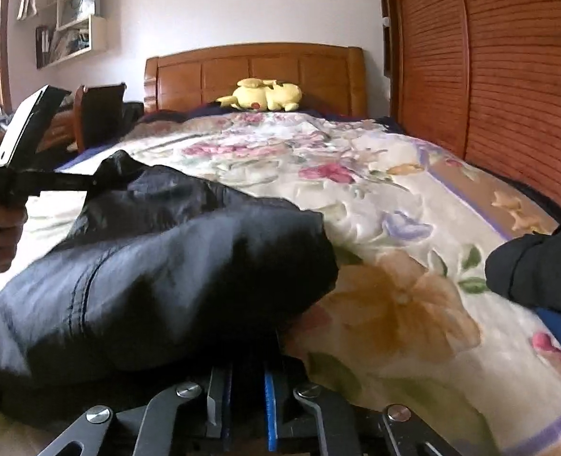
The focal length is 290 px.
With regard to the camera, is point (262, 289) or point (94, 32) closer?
point (262, 289)

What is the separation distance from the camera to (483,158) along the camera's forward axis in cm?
67.0

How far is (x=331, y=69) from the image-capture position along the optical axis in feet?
5.225

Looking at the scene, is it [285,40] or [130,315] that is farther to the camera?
[285,40]

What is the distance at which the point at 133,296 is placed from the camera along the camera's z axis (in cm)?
9.1

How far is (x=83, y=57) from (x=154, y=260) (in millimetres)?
2318

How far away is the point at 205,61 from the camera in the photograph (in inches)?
61.61

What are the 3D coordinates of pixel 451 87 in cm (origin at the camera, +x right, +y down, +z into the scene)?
(57.3, -47.8, 78.7)

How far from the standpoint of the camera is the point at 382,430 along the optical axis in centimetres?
6.2

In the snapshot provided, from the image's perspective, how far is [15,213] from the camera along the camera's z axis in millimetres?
181

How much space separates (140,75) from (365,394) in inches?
82.39

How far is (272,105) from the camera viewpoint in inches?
57.53

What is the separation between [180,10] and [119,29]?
44.4cm

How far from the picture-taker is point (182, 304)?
9.0 centimetres

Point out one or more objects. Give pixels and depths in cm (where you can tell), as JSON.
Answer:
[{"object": "yellow plush toy", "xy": [263, 93], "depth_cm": 145.5}, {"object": "wooden headboard", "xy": [296, 67], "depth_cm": 158.9}, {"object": "blanket", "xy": [391, 277]}, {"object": "slatted wooden wardrobe", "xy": [510, 76]}, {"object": "garment", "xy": [164, 267], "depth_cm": 9.9}]

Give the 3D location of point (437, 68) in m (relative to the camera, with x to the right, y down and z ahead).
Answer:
(0.576, -0.588, 0.853)

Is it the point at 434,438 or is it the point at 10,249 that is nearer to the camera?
the point at 434,438

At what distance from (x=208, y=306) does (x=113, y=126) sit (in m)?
1.809
